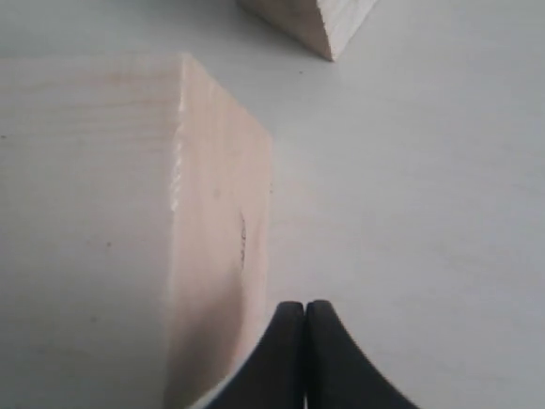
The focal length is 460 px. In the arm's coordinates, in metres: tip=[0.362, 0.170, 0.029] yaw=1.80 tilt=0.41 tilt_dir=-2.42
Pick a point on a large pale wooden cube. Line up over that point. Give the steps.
Large pale wooden cube: at (134, 165)
Spot straight below the gripper: (328, 300)
Gap right in the picture: about -0.029 m
Gap up in the picture: about 0.042 m
Picture right, in the arm's axes = (cos(yaw), sin(yaw)) = (cos(1.80), sin(1.80)) = (-0.227, 0.974)
Picture up, in the arm's axes = (-sin(yaw), cos(yaw)) = (-0.974, -0.227)
Move = gap right * picture right + gap up * picture up = -0.029 * (-0.227, 0.974) + 0.042 * (-0.974, -0.227) = (-0.034, -0.038) m
New position = tip + move = (0.362, 0.170) + (-0.034, -0.038) = (0.328, 0.132) m
Length of the move = sqrt((-0.034)^2 + (-0.038)^2) = 0.051 m
Already lined up (within 0.02 m)? 0.051 >= 0.02, so no
